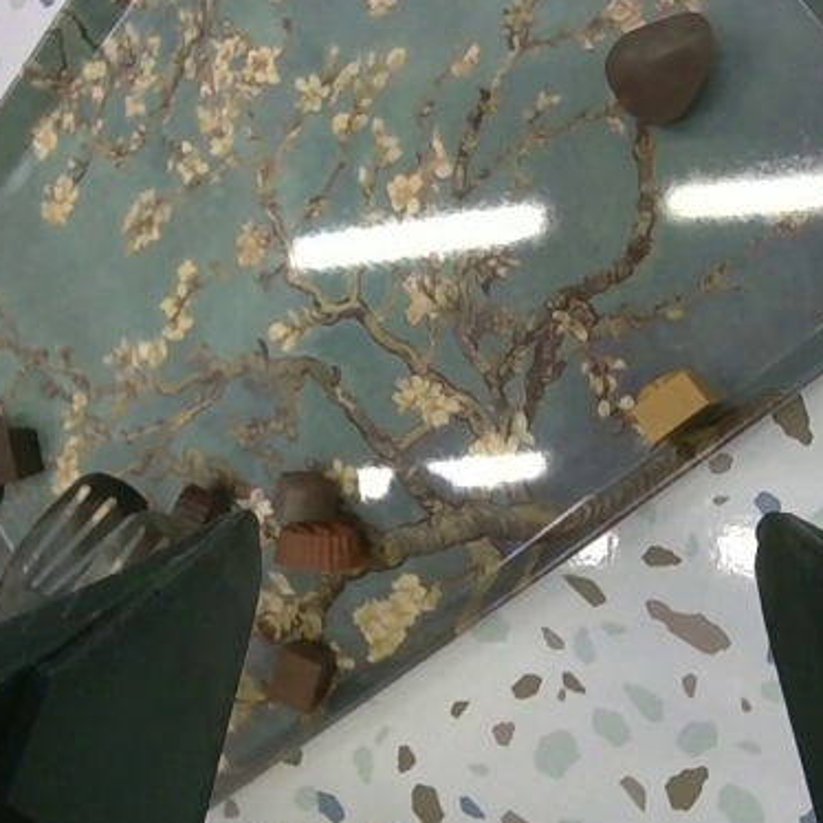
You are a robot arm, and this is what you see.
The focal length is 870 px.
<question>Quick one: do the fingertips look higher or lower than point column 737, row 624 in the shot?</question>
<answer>In the shot, the fingertips appear higher than point column 737, row 624.</answer>
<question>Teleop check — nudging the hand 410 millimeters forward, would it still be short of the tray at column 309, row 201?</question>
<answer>No.</answer>
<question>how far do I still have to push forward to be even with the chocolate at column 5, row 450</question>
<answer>Close to 6.5 inches.</answer>
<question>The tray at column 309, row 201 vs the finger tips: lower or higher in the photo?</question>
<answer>In the photo, the tray at column 309, row 201 appears higher than the finger tips.</answer>
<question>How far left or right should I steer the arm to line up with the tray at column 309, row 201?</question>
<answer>It comes to 3.1 inches to the left.</answer>
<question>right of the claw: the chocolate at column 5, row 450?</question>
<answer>No.</answer>
